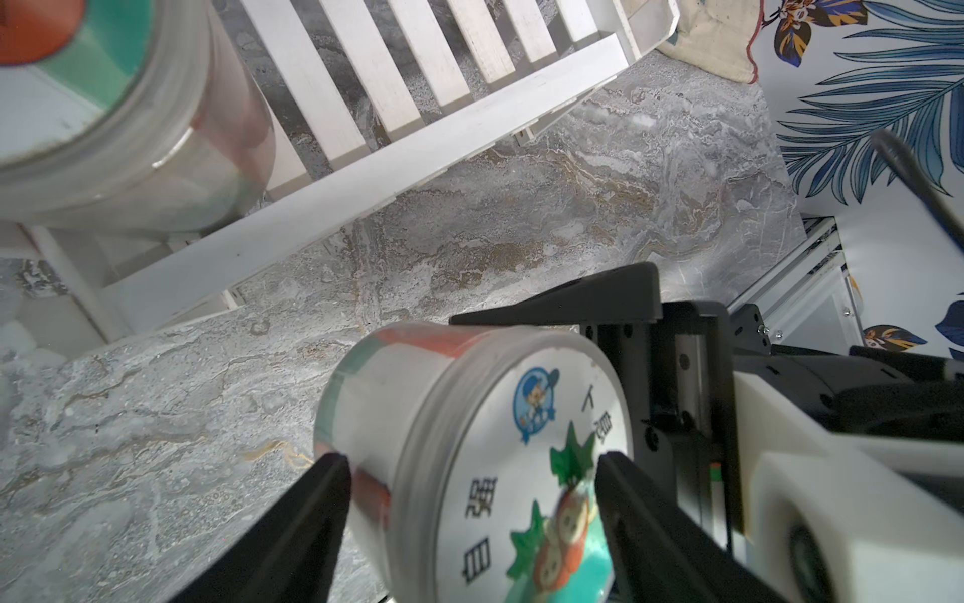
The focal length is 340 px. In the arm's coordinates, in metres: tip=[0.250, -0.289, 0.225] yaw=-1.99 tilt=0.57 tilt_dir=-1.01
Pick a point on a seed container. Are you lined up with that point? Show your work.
Seed container: at (501, 448)
Going straight down, the gripper lands at: (475, 473)
Gap right in the image ≈ 0.003 m
Gap up in the image ≈ 0.011 m
Image right, in the arm's axes = (cos(yaw), sin(yaw)) = (cos(-1.99), sin(-1.99)) = (-0.407, -0.913)
Image up, in the arm's axes = (-sin(yaw), cos(yaw)) = (0.913, -0.407)
Move = gap right × image right + gap up × image up = 0.003 × (-0.407, -0.913) + 0.011 × (0.913, -0.407) = (0.009, -0.007) m
Target = tip + move = (0.250, -0.289) + (0.009, -0.007) = (0.259, -0.296) m
Length of the move = √(0.009² + (-0.007)²) = 0.011 m
Lined up (within 0.02 m)? 0.011 < 0.02, so yes
